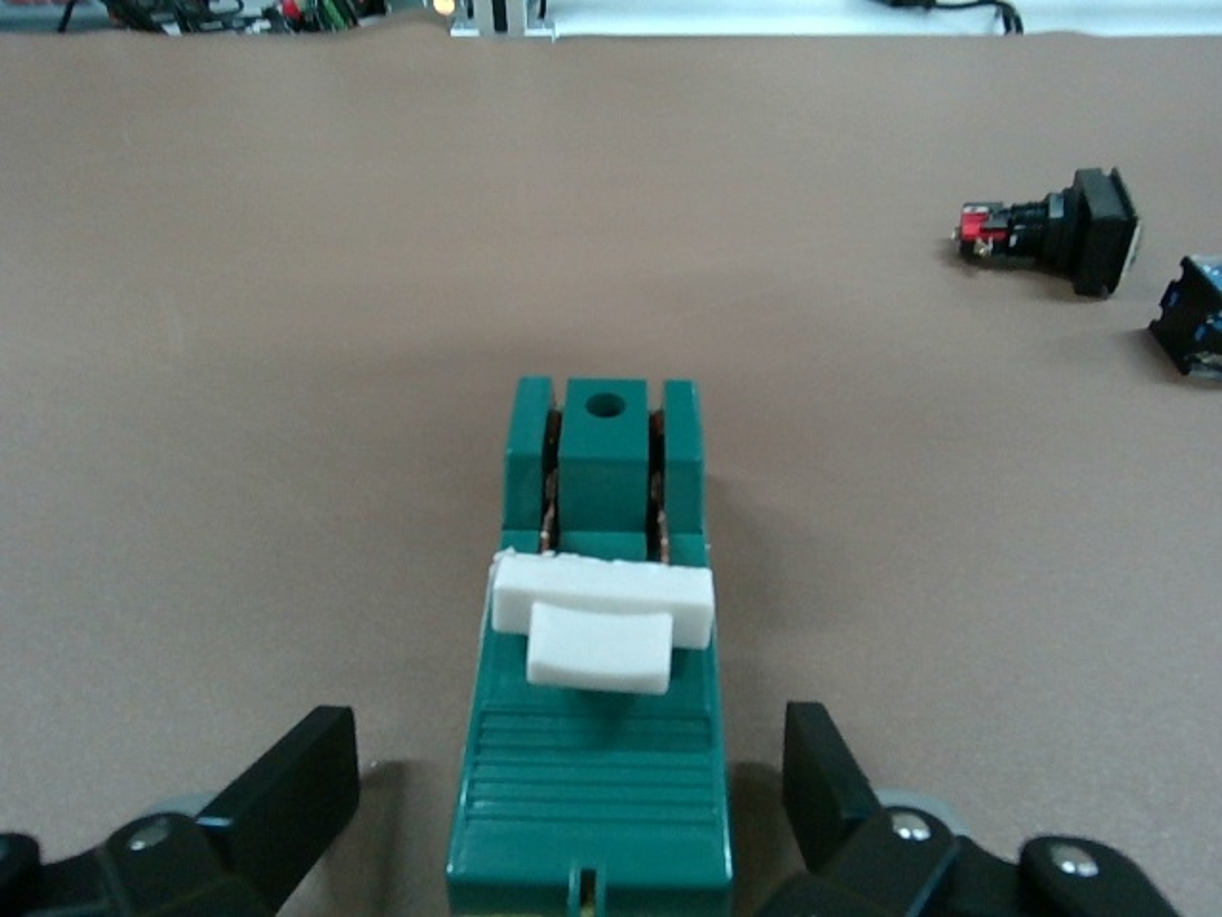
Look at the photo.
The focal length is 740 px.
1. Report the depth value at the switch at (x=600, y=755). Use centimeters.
11.7
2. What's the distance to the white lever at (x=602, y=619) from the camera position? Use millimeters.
121
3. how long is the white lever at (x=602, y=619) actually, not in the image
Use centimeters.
3.6
